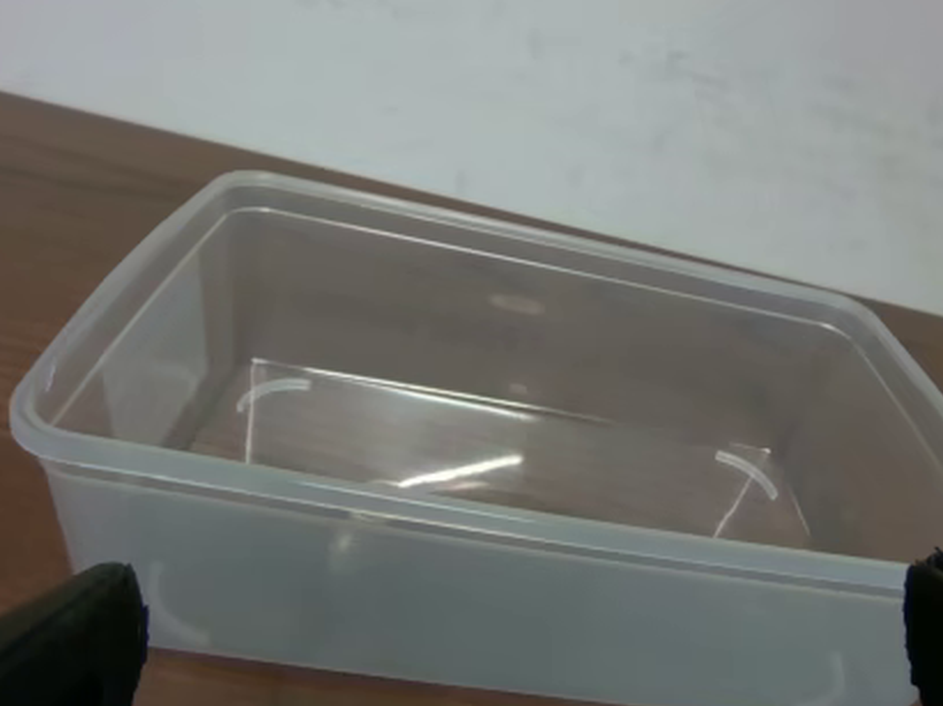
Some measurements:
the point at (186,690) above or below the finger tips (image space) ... below
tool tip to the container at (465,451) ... 27.3 centimetres
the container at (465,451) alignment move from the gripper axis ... 4.1 centimetres left, then 14.2 centimetres down
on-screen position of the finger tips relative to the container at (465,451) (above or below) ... below
